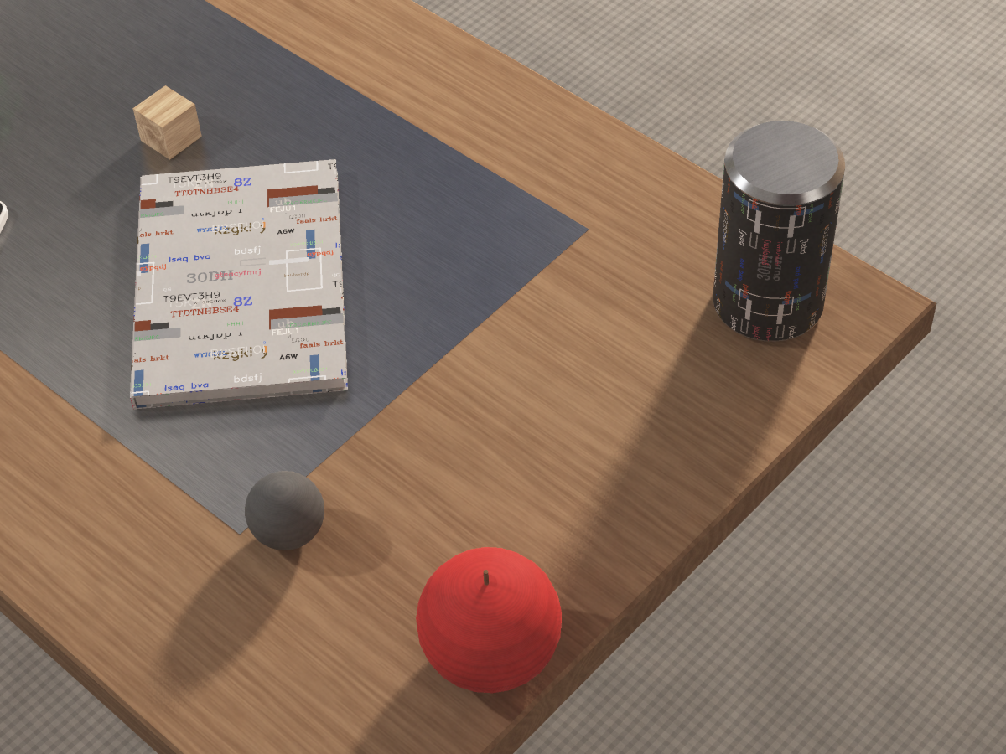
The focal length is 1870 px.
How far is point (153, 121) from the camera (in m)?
1.197
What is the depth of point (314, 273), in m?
1.131
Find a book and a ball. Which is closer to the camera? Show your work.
Book: pixel (238, 286), depth: about 112.6 cm
Ball: pixel (284, 510), depth: about 98.7 cm
Depths: 98.7 < 112.6
Closer to the camera: ball
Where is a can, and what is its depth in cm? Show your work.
Pixel: (776, 229)
Opposite edges: (759, 340), (790, 121)
Apparent span = sqrt((790 - 759)^2 + (340 - 121)^2) = 221 px
Real span: about 13.2 cm
Depth = focal length * real span / apparent span = 1870 * 13.2 / 221 = 111.7 cm
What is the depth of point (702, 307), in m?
1.121
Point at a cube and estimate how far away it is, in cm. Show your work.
Pixel: (167, 122)
Opposite edges: (149, 96), (185, 146)
Apparent span = sqrt((185 - 149)^2 + (146 - 96)^2) = 62 px
Real span: about 3.9 cm
Depth = focal length * real span / apparent span = 1870 * 3.9 / 62 = 117.6 cm
